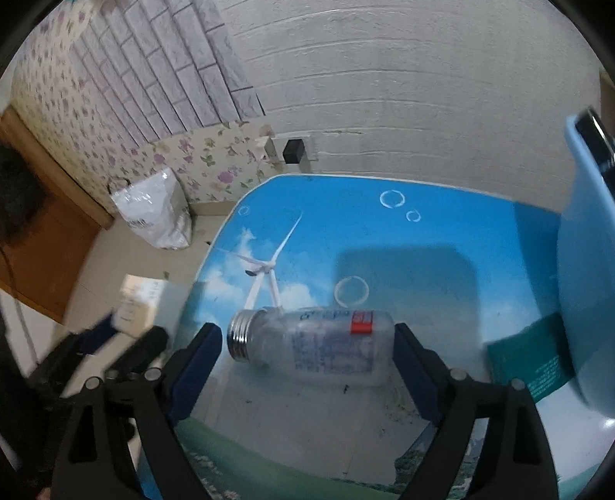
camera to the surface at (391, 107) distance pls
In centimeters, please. 44.2 cm.
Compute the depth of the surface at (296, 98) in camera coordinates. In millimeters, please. 484 mm.
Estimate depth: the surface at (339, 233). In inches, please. 6.6 in.
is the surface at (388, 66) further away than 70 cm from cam Nope.
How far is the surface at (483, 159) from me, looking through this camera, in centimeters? 45.5 cm.
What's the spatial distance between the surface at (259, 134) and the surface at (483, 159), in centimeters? 61.5 cm.
